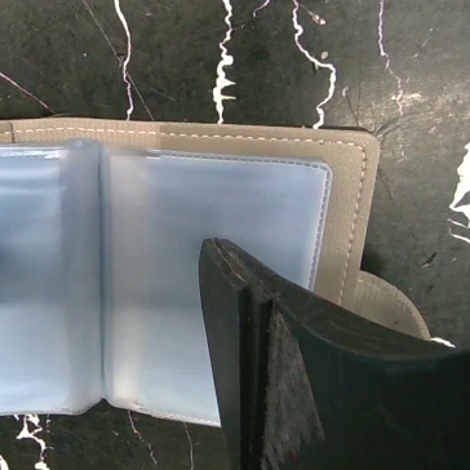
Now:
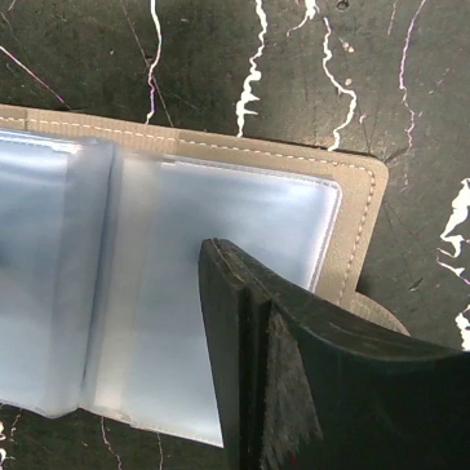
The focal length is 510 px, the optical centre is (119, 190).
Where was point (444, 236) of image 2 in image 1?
[454, 207]
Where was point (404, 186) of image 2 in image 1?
[401, 157]
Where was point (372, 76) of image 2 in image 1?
[349, 46]
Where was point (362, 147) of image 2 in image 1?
[349, 121]
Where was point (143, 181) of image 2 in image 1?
[132, 178]
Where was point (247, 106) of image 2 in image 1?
[223, 92]
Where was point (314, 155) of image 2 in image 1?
[298, 135]
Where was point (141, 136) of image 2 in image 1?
[123, 132]
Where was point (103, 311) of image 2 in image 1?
[113, 305]
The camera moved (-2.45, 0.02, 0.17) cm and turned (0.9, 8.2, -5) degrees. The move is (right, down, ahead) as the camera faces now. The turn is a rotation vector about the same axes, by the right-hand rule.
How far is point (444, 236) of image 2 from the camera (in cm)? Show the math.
Match in image 1: (454, 207)
Lens distortion: small
With the camera's turn undone = (454, 207) rotated by (-0.9, -8.2, 5) degrees = (355, 237)
Parallax in x = 355 − 444 = -89 px
Pixels from centre = 355 − 119 = 236 px
Depth = (focal length × move right − pixels from centre × move ahead) / parallax = (510 × (-2.45) − 236 × 0.17) / (-89) = (-1249.5 − 40.12) / (-89) = -1289.62 / (-89) = 14.5 cm
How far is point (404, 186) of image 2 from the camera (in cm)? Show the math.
Match in image 1: (401, 157)
Lens distortion: small
With the camera's turn undone = (401, 157) rotated by (-0.9, -8.2, 5) degrees = (313, 187)
Parallax in x = 313 − 404 = -91 px
Pixels from centre = 313 − 119 = 194 px
Depth = (focal length × move right − pixels from centre × move ahead) / parallax = (510 × (-2.45) − 194 × 0.17) / (-91) = (-1249.5 − 32.98) / (-91) = -1282.48 / (-91) = 14.1 cm
